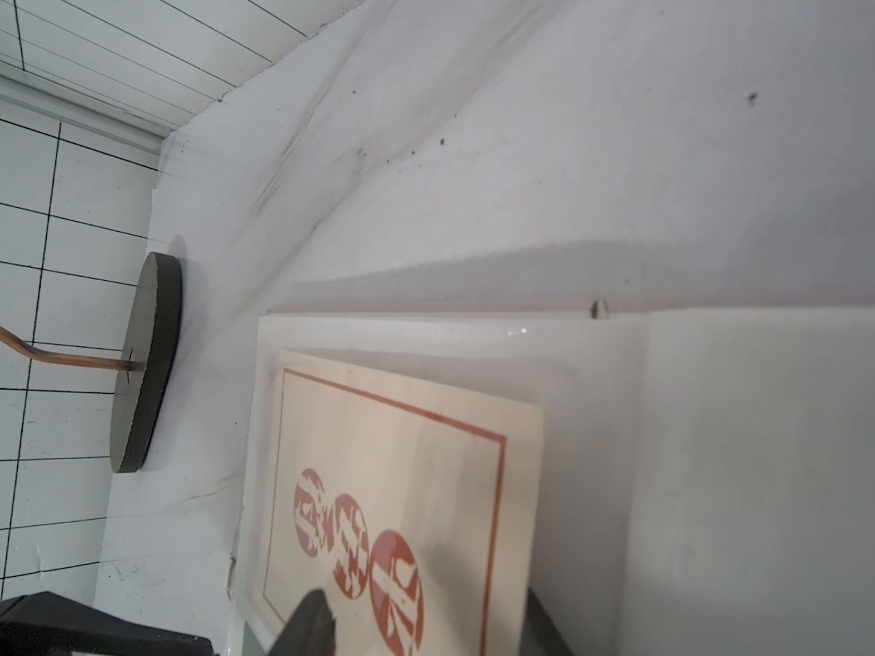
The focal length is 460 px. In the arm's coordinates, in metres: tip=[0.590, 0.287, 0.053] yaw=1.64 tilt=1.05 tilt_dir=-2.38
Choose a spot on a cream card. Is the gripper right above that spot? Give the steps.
Cream card: pixel (403, 461)
Where the gripper would land: (456, 605)
Error right in the picture ≈ -0.019 m
Error up in the picture ≈ 0.029 m
Picture right, in the arm's axes = (cos(yaw), sin(yaw)) = (cos(1.64), sin(1.64)) = (-0.069, 0.998)
Picture up, in the arm's axes = (-sin(yaw), cos(yaw)) = (-0.998, -0.069)
Move = error right * picture right + error up * picture up = -0.019 * (-0.069, 0.998) + 0.029 * (-0.998, -0.069) = (-0.028, -0.021) m
New position = tip + move = (0.590, 0.287) + (-0.028, -0.021) = (0.562, 0.266) m
Distance to move = sqrt((-0.028)^2 + (-0.021)^2) = 0.035 m
Lined up (within 0.02 m)? 0.035 >= 0.02, so no
